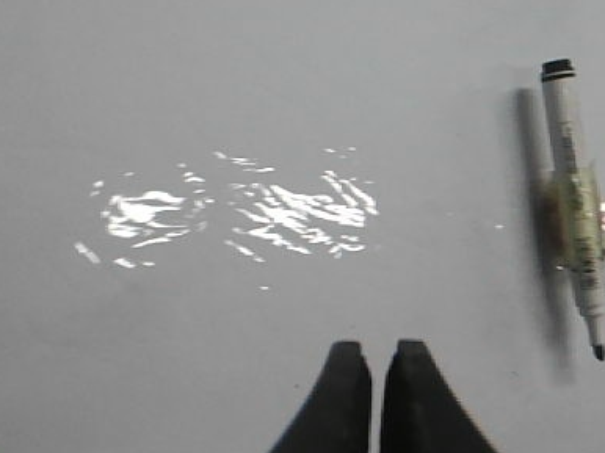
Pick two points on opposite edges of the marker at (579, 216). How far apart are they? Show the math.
Physical size ≈ 13.5 cm
Edges: (560, 59), (596, 356)
Size in pixels = √((596 - 560)² + (356 - 59)²) = 299 px
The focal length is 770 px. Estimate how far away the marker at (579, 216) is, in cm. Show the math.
Distance = focal length · physical size / size in pixels = 770 · 13.5 / 299 = 34.8 cm
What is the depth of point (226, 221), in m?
0.301
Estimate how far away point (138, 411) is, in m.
0.285
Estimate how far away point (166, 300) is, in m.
0.291
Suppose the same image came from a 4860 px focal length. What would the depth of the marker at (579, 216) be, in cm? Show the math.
Distance = focal length · physical size / size in pixels = 4860 · 13.5 / 299 = 219.4 cm
